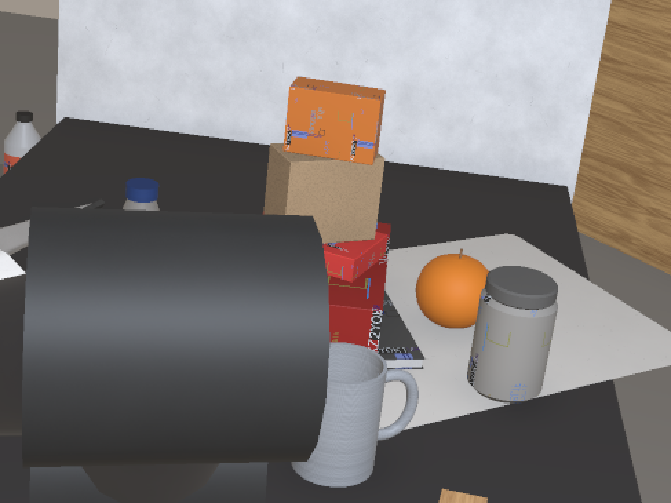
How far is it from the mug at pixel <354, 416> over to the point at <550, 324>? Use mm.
About 242 millimeters
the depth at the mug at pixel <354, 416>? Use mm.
About 957 millimeters
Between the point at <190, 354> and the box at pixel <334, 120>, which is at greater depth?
The box at pixel <334, 120>
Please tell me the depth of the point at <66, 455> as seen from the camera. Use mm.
About 496 millimeters
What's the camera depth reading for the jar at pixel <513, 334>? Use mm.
About 1096 millimeters
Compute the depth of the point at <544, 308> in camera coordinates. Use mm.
About 1094 millimeters
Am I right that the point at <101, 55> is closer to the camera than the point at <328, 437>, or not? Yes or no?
No
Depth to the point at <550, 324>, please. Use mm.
About 1105 millimeters
